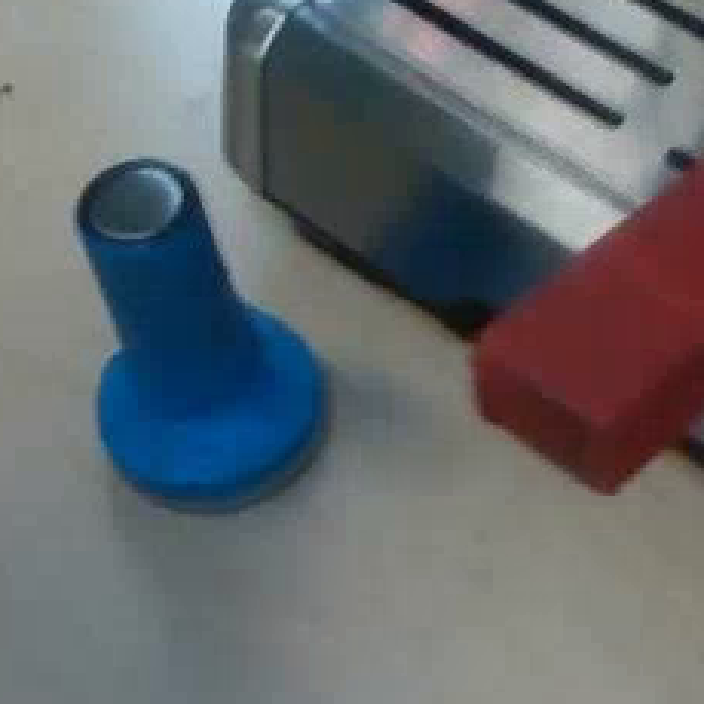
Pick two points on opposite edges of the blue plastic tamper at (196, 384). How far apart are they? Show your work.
Physical size ≈ 7.2 cm
Edge pixels: (77, 216), (271, 490)
Size in the image = sqrt((271 - 77)^2 + (490 - 216)^2) = 336 px
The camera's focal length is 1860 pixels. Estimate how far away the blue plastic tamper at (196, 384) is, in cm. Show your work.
Distance = focal length * physical size / size in the image = 1860 * 7.2 / 336 = 39.9 cm
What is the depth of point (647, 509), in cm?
39.8
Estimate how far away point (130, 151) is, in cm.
47.5
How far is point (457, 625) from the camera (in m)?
0.39
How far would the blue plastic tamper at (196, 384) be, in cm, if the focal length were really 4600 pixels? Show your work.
Distance = focal length * physical size / size in the image = 4600 * 7.2 / 336 = 98.6 cm
